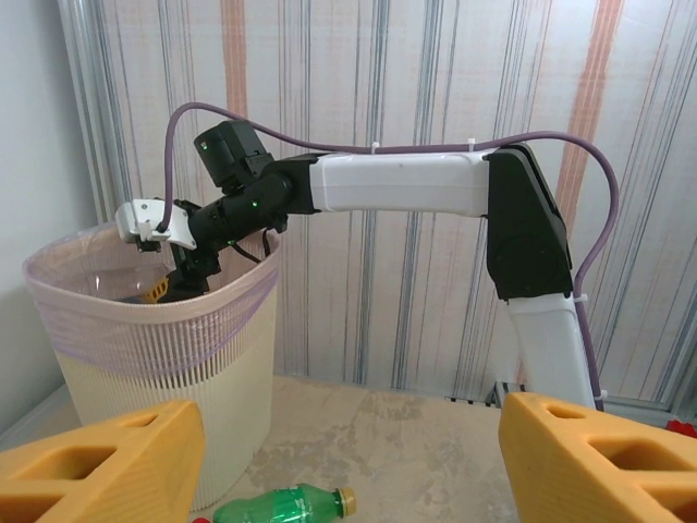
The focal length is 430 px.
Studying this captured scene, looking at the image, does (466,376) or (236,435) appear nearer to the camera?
(236,435)

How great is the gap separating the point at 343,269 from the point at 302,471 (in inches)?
12.85

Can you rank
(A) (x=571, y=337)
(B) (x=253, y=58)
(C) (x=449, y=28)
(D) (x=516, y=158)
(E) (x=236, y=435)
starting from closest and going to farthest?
(D) (x=516, y=158) < (A) (x=571, y=337) < (E) (x=236, y=435) < (C) (x=449, y=28) < (B) (x=253, y=58)

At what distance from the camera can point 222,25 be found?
644 millimetres

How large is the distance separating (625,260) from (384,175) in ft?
1.612

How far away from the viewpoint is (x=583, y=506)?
63 millimetres

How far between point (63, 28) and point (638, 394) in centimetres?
113.5

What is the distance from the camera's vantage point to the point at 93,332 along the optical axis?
402 mm

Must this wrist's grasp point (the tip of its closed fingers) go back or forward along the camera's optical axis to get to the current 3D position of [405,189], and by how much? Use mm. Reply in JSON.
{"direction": "forward", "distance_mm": 295}

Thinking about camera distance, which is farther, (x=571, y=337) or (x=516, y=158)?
(x=571, y=337)

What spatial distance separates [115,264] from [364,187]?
1.273ft

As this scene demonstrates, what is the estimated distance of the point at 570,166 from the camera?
62.7 centimetres

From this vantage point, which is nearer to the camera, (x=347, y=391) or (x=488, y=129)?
(x=488, y=129)

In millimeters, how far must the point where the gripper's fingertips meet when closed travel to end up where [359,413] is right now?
634

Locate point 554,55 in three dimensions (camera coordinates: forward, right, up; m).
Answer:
(0.582, 0.292, 0.282)

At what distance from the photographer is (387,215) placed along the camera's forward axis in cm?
70.2

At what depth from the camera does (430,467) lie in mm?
592

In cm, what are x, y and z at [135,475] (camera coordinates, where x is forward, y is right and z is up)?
(6.7, -3.3, -3.5)

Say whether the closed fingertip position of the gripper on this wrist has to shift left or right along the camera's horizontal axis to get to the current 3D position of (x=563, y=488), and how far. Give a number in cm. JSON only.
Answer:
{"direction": "right", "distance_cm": 3.5}

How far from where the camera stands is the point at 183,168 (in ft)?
2.413

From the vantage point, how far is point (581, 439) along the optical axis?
0.069 metres

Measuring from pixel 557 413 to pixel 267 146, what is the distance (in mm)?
674

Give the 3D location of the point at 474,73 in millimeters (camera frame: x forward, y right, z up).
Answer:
(608, 187, 266)

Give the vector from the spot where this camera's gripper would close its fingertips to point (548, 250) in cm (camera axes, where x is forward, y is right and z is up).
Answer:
(25.3, 16.7, 4.1)

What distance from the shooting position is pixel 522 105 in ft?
2.005

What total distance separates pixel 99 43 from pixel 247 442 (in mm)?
669

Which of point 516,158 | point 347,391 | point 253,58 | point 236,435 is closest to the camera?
point 516,158
